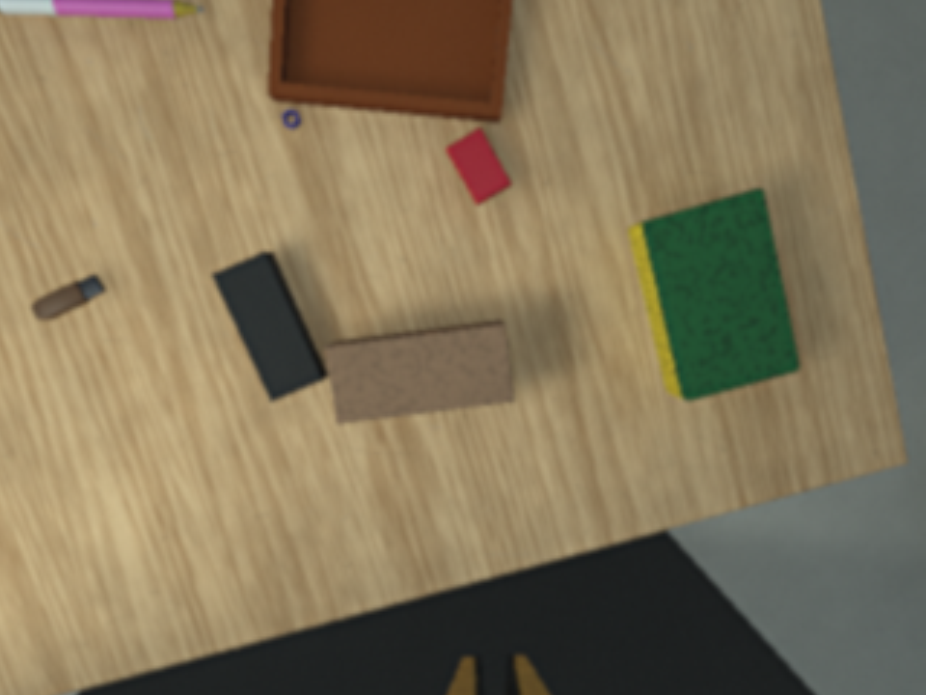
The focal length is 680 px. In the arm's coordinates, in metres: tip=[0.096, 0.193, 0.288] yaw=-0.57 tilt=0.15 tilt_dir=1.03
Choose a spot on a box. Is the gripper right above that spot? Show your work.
Box: at (421, 372)
Spot straight below the gripper: (465, 424)
Gap right in the picture ≈ -0.027 m
Gap up in the picture ≈ 0.040 m
Picture right, in the arm's axes = (cos(yaw), sin(yaw)) = (cos(-0.57), sin(-0.57)) = (0.842, -0.540)
Picture up, in the arm's axes = (-sin(yaw), cos(yaw)) = (0.540, 0.842)
Move = gap right * picture right + gap up * picture up = -0.027 * (0.842, -0.540) + 0.040 * (0.540, 0.842) = (-0.001, 0.048) m
Goal = tip + move = (0.096, 0.193) + (-0.001, 0.048) = (0.095, 0.241) m
Length of the move = sqrt((-0.001)^2 + 0.048^2) = 0.048 m
Lined up (within 0.02 m)? 0.048 >= 0.02, so no
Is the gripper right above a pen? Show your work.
Pen: at (82, 7)
Spot straight below the gripper: (465, 424)
Gap right in the picture ≈ -0.226 m
Gap up in the picture ≈ 0.252 m
Picture right, in the arm's axes = (cos(yaw), sin(yaw)) = (cos(-0.57), sin(-0.57)) = (0.842, -0.540)
Picture up, in the arm's axes = (-sin(yaw), cos(yaw)) = (0.540, 0.842)
Move = gap right * picture right + gap up * picture up = -0.226 * (0.842, -0.540) + 0.252 * (0.540, 0.842) = (-0.054, 0.334) m
Goal = tip + move = (0.096, 0.193) + (-0.054, 0.334) = (0.042, 0.527) m
Length of the move = sqrt((-0.054)^2 + 0.334^2) = 0.338 m
Lined up (within 0.02 m)? 0.338 >= 0.02, so no
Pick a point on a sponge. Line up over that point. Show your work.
Sponge: at (716, 296)
Spot straight below the gripper: (465, 424)
Gap right in the picture ≈ 0.147 m
Gap up in the picture ≈ 0.084 m
Picture right, in the arm's axes = (cos(yaw), sin(yaw)) = (cos(-0.57), sin(-0.57)) = (0.842, -0.540)
Picture up, in the arm's axes = (-sin(yaw), cos(yaw)) = (0.540, 0.842)
Move = gap right * picture right + gap up * picture up = 0.147 * (0.842, -0.540) + 0.084 * (0.540, 0.842) = (0.169, -0.009) m
Goal = tip + move = (0.096, 0.193) + (0.169, -0.009) = (0.265, 0.184) m
Length of the move = sqrt(0.169^2 + (-0.009)^2) = 0.169 m
Lined up before the move (within 0.02 m)? 0.169 >= 0.02, so no
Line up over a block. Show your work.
Block: at (478, 166)
Spot straight below the gripper: (465, 424)
Gap right in the picture ≈ 0.008 m
Gap up in the picture ≈ 0.162 m
Picture right, in the arm's axes = (cos(yaw), sin(yaw)) = (cos(-0.57), sin(-0.57)) = (0.842, -0.540)
Picture up, in the arm's axes = (-sin(yaw), cos(yaw)) = (0.540, 0.842)
Move = gap right * picture right + gap up * picture up = 0.008 * (0.842, -0.540) + 0.162 * (0.540, 0.842) = (0.094, 0.132) m
Goal = tip + move = (0.096, 0.193) + (0.094, 0.132) = (0.190, 0.325) m
Length of the move = sqrt(0.094^2 + 0.132^2) = 0.162 m
Lined up before the move (within 0.02 m)? 0.162 >= 0.02, so no
